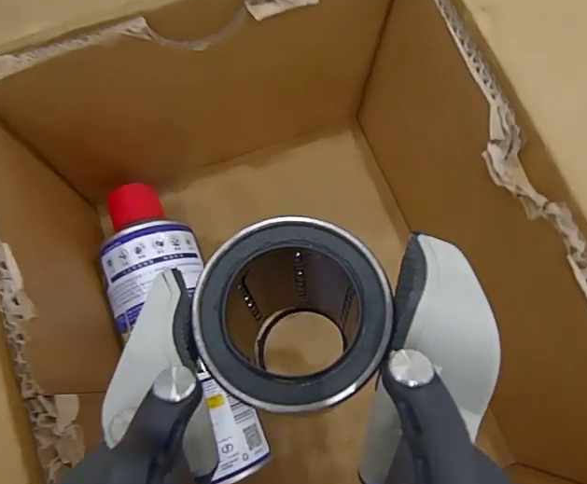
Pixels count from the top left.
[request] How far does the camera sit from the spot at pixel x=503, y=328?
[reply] 26.0 cm
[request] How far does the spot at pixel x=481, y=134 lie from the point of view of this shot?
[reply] 22.0 cm
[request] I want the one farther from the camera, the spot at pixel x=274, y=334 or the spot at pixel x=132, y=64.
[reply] The spot at pixel x=274, y=334
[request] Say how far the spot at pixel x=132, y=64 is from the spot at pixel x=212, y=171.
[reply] 12.9 cm
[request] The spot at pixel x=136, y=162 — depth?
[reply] 30.6 cm
